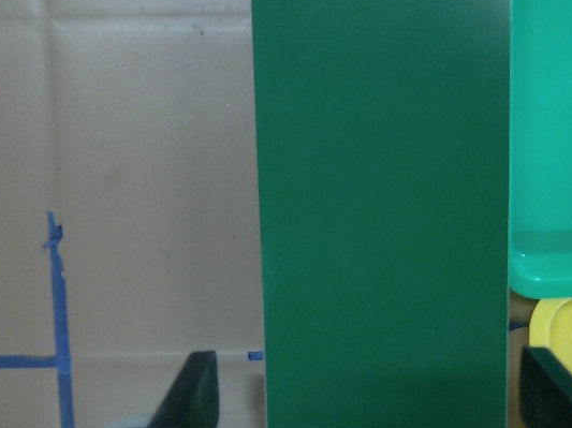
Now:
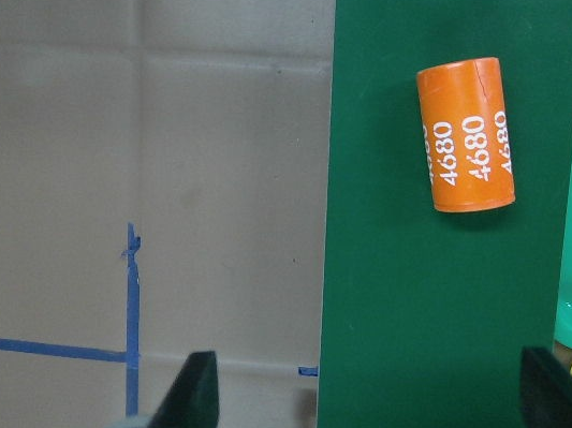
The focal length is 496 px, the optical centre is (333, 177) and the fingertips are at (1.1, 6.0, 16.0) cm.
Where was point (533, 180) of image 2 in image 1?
[473, 136]
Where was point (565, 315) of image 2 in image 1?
[519, 265]
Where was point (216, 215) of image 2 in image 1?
[144, 194]
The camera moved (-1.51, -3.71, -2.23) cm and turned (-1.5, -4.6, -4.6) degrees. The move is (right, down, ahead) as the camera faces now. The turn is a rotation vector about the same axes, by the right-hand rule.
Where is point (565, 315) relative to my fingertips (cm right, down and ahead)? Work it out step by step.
In image 1: (519, 265)
Lens distortion: small
Corrected for the turn = (519, 265) rotated by (1.5, 4.6, 4.6) degrees = (557, 271)
Disparity in y = 271 - 315 = -44 px
Pixels from centre = 271 - 177 = 94 px
Depth = (focal length · move down - pixels from centre · move ahead) / disparity = (496 · (-3.71) - 94 · (-2.23)) / (-44) = (-1840.16 - (-209.62)) / (-44) = -1630.54 / (-44) = 37.1 cm
Right of the camera = (x - centre x) · depth / focal length = (565 - 333) · 37.1 / 496 = 17.4 cm
Down from the camera = (y - centre y) · depth / focal length = (315 - 177) · 37.1 / 496 = 10.3 cm
From the fingertips = (right, down, depth) - fingertips = (17.4, 10.3, 37.1) - (1.1, 6.0, 16.0) = (16.3, 4.3, 21.1) cm
Between the fingers? no
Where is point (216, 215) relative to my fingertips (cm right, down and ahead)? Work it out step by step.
In image 1: (144, 194)
Lens distortion: small
Corrected for the turn = (144, 194) rotated by (1.5, 4.6, 4.6) degrees = (188, 168)
Disparity in y = 168 - 215 = -47 px
Pixels from centre = 168 - 177 = -9 px
Depth = (focal length · move down - pixels from centre · move ahead) / disparity = (496 · (-3.71) - (-9) · (-2.23)) / (-47) = (-1840.16 - 20.07) / (-47) = -1860.23 / (-47) = 39.6 cm
Right of the camera = (x - centre x) · depth / focal length = (216 - 333) · 39.6 / 496 = -9.3 cm
Down from the camera = (y - centre y) · depth / focal length = (215 - 177) · 39.6 / 496 = 3.0 cm
From the fingertips = (right, down, depth) - fingertips = (-9.3, 3.0, 39.6) - (1.1, 6.0, 16.0) = (-10.4, -3.0, 23.6) cm
Between the fingers? no
